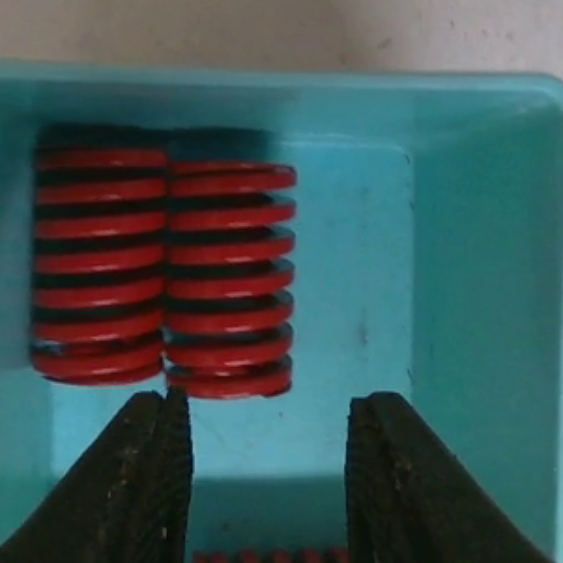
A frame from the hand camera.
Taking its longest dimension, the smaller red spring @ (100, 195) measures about 2 inches.
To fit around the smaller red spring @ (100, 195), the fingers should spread 1 inch.
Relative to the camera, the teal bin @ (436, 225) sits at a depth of 7 inches.
